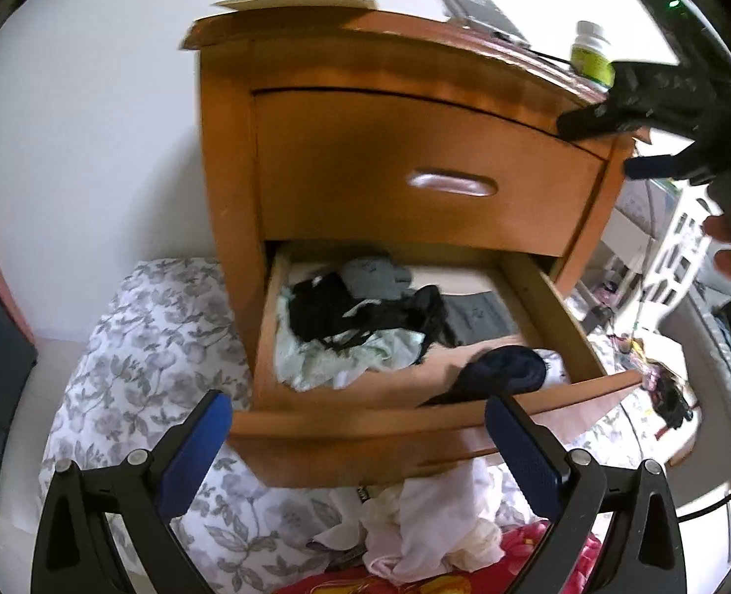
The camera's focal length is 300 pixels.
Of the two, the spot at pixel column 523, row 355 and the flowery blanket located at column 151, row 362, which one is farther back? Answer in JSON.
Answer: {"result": "flowery blanket located at column 151, row 362"}
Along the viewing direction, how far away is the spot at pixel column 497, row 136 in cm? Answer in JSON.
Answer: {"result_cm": 23.9}
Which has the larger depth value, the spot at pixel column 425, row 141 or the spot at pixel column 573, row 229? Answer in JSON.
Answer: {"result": "spot at pixel column 573, row 229"}
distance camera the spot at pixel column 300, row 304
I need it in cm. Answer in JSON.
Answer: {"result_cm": 32.0}
